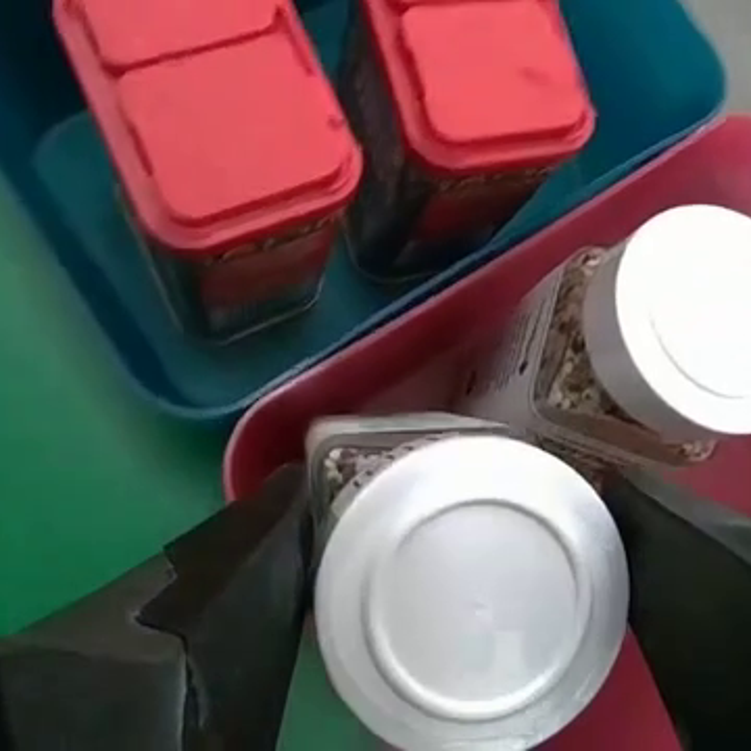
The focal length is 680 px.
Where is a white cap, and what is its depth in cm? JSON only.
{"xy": [472, 570], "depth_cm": 8.7}
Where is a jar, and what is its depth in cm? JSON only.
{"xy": [653, 357], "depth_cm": 11.9}
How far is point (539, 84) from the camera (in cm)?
15.6
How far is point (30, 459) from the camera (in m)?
0.20
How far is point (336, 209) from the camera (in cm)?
14.6
